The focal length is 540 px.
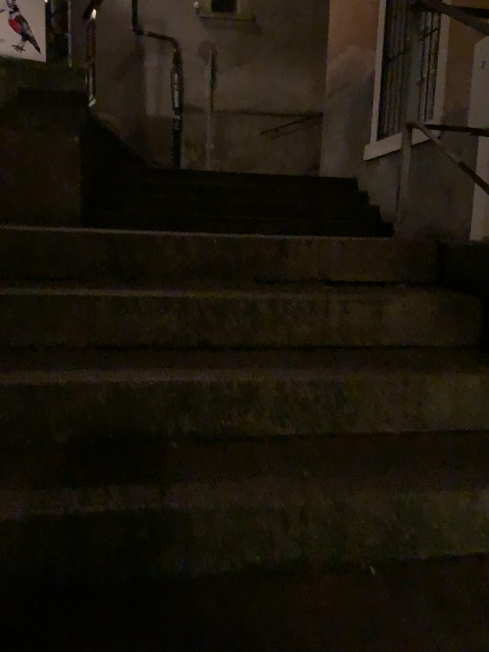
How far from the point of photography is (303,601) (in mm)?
1048

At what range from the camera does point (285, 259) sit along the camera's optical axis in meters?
2.02

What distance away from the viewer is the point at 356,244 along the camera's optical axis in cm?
212

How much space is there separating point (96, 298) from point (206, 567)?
83 cm

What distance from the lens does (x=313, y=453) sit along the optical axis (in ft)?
4.42

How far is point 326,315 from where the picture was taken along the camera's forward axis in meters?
1.71

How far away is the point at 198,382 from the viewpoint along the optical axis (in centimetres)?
138

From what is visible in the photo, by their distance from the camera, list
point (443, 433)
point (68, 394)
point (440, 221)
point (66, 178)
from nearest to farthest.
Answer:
1. point (68, 394)
2. point (443, 433)
3. point (66, 178)
4. point (440, 221)

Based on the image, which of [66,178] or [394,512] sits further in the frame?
[66,178]

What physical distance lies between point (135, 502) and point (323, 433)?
561 millimetres

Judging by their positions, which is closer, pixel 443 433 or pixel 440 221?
pixel 443 433

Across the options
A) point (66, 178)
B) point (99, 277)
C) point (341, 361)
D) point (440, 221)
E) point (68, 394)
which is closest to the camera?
point (68, 394)

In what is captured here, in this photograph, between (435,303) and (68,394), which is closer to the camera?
(68,394)

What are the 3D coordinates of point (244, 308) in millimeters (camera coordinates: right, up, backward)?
(3, 33, -1678)

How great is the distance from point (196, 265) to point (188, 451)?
79 cm

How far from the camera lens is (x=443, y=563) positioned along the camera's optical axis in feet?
4.01

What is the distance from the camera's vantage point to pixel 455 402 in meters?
1.52

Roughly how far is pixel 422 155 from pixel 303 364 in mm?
3246

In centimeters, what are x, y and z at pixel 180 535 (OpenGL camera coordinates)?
(-13, -44, -109)

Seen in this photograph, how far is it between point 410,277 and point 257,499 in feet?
4.06

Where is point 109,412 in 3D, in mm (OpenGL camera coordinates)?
(-332, -232, -1339)

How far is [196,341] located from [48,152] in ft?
6.79

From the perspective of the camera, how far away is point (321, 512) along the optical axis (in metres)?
1.13
